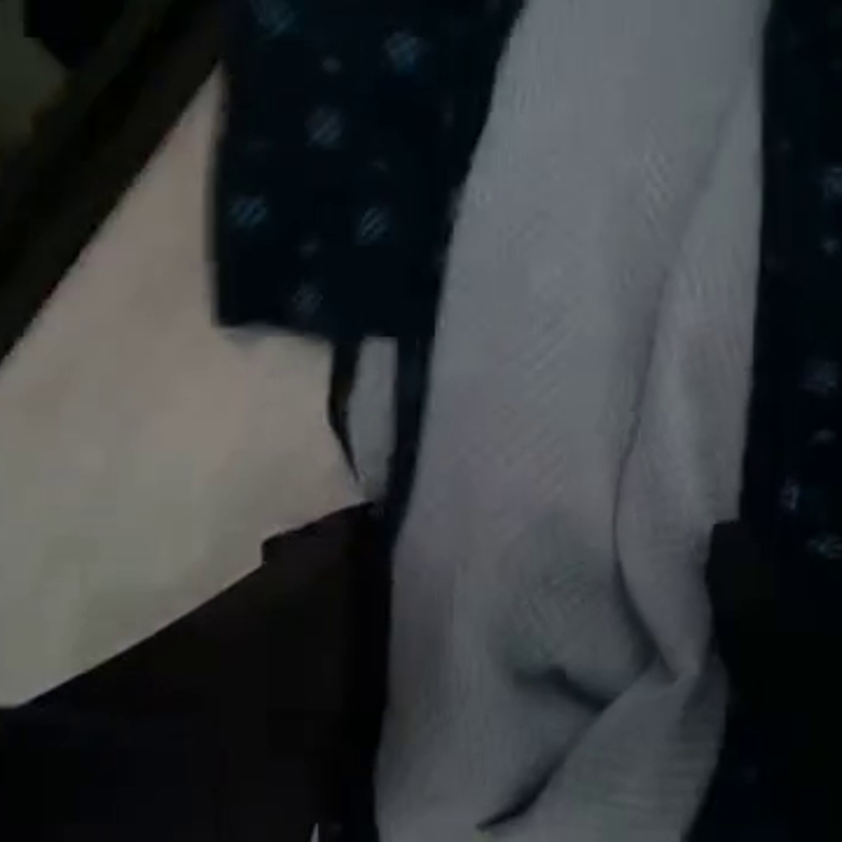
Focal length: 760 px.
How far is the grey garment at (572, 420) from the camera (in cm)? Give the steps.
Physical size ≈ 4.6 cm
Opposite edges: (428, 410), (743, 432)
Size in the image = √((743 − 428)² + (432 − 410)²) = 316 px
Distance from the camera = focal length × physical size / size in the image = 760 × 4.6 / 316 = 11.1 cm
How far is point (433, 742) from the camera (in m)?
0.105
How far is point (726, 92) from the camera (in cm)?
11.4
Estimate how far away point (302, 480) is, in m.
0.119
